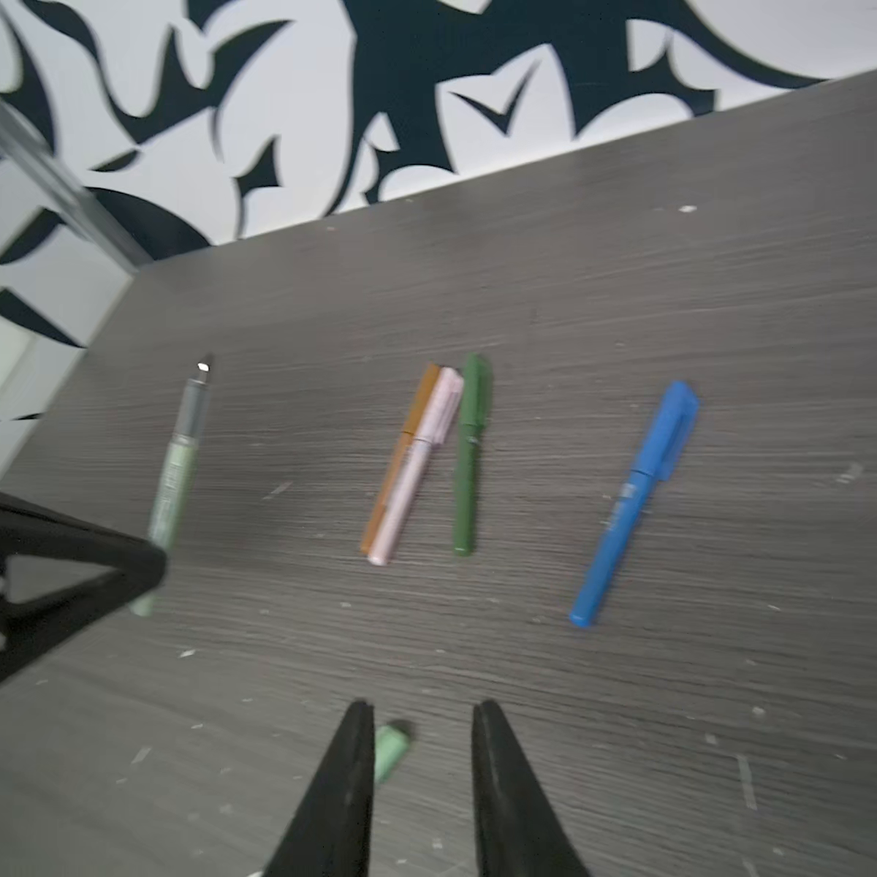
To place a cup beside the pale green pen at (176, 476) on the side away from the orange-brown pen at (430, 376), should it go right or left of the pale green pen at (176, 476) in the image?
Left.
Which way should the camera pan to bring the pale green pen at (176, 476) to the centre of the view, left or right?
Left.
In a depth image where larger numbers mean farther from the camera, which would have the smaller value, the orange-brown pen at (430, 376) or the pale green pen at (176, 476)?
The pale green pen.
